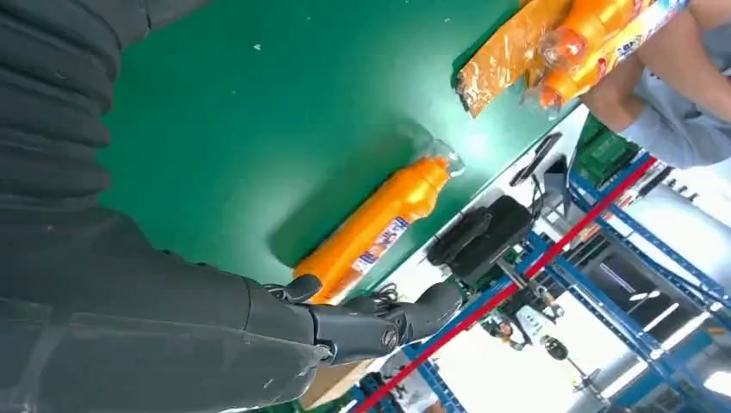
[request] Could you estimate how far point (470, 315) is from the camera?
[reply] About 219.1 centimetres.
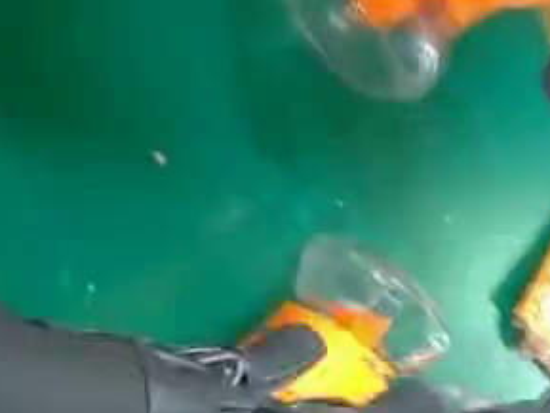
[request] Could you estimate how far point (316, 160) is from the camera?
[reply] About 28.3 centimetres.
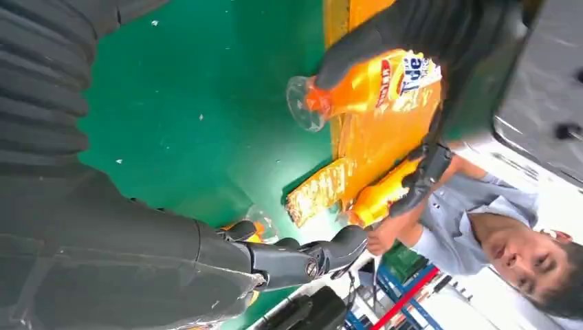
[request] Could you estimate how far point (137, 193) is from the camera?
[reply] About 30.7 centimetres.
